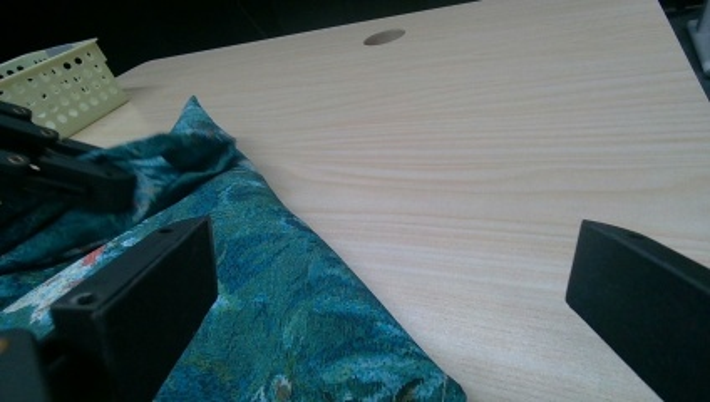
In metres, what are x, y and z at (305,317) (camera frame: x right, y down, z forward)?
(-0.018, 0.043, 0.133)

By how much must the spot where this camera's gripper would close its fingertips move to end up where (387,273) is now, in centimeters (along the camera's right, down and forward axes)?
(0.6, 2.6, 4.9)

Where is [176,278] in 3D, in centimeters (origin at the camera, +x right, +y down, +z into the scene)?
(-3.7, 1.6, 7.6)

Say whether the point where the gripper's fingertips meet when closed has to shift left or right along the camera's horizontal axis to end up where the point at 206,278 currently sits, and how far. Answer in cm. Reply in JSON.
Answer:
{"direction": "left", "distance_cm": 4.5}

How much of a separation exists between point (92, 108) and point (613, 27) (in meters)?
0.586

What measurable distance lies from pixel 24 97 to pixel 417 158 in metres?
0.479

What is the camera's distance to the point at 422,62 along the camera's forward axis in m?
0.329

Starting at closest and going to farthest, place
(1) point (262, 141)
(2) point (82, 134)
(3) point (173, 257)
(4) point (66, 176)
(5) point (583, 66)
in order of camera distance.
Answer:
(3) point (173, 257) < (4) point (66, 176) < (5) point (583, 66) < (1) point (262, 141) < (2) point (82, 134)

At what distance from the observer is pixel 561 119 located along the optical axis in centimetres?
20.8

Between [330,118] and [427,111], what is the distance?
80 mm

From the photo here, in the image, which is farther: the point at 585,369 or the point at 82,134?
the point at 82,134

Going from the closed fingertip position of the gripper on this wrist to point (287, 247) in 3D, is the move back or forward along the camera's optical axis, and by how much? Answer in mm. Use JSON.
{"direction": "forward", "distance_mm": 41}

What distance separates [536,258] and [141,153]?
204mm

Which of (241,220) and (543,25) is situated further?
(543,25)

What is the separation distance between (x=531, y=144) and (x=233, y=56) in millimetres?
495

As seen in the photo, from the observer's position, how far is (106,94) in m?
0.497

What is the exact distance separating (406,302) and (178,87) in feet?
1.598

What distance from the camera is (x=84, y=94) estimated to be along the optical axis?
474mm

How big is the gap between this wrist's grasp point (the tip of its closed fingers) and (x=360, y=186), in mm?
104

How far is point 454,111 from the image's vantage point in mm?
249

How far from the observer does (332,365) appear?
0.389 feet

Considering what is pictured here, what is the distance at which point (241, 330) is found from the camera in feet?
0.445

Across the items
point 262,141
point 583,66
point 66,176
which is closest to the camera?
point 66,176

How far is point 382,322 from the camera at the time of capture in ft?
0.404

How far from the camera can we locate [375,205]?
0.652ft

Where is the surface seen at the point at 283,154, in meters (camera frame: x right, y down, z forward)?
(-0.052, -0.034, 0.270)

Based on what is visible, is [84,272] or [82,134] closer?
[84,272]
